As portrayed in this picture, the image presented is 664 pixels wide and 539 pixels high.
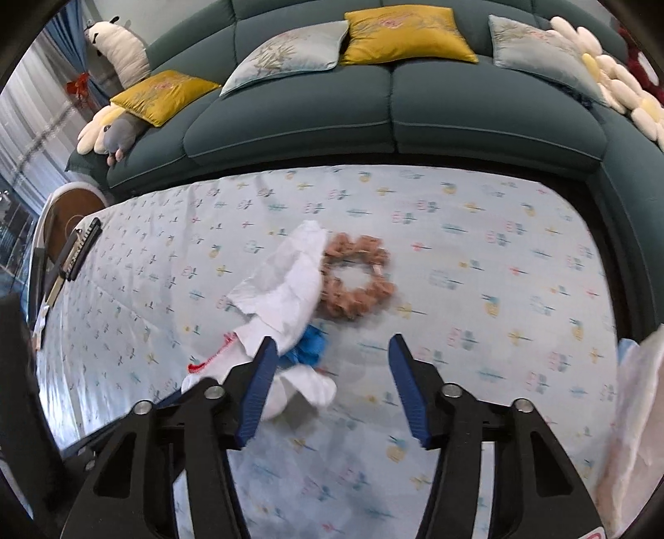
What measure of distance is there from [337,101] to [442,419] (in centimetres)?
70.8

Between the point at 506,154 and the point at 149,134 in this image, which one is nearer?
the point at 506,154

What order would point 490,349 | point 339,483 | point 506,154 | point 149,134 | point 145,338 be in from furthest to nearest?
point 149,134 > point 506,154 > point 145,338 > point 490,349 > point 339,483

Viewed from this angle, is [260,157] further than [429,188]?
Yes

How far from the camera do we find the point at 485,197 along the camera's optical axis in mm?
236

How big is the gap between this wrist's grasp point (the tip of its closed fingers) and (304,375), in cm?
5.4

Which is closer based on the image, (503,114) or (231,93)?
(503,114)

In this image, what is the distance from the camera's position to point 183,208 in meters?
0.337

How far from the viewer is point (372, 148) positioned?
0.667 m

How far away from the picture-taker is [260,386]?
8.9 centimetres

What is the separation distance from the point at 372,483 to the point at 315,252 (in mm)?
199

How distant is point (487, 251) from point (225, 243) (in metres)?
0.283

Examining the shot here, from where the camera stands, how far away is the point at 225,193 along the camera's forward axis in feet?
1.088

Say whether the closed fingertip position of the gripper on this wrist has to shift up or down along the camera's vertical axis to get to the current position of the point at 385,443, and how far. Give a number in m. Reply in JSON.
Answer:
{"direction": "down", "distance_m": 0.083}

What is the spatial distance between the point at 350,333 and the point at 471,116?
2.037 feet

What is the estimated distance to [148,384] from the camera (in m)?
0.216

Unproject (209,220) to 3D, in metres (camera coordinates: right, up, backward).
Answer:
(-0.167, 0.079, -0.313)

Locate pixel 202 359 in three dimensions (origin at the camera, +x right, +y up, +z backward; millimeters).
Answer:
(-127, -78, -219)

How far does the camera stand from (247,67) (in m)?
0.616

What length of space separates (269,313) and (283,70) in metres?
0.804

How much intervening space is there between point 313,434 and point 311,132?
2.272 feet

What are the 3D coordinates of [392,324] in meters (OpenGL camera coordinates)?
(0.047, -0.036, -0.199)

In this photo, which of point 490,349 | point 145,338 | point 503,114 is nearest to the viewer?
point 490,349

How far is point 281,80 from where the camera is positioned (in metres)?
0.623

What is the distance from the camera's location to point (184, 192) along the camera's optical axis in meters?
0.359

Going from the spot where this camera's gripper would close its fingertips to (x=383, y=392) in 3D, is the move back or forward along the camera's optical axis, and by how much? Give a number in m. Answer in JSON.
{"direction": "forward", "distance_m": 0.047}

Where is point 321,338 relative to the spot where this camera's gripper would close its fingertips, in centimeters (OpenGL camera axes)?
(-1.1, -0.9, -6.4)
